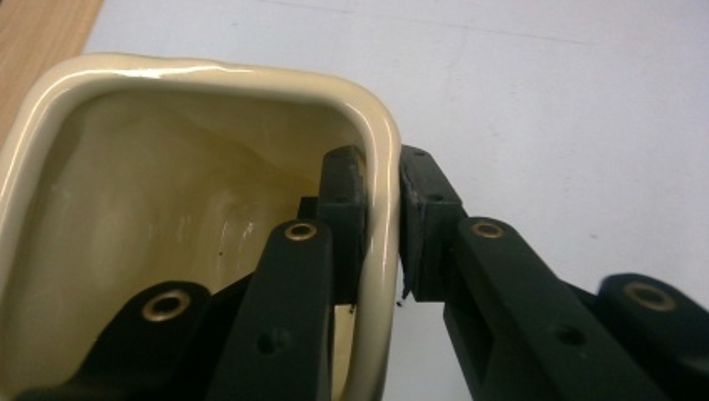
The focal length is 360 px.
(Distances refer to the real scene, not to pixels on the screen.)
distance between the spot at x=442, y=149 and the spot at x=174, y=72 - 12.9cm.
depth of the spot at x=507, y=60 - 19.4cm.
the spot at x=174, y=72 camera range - 9.6cm.
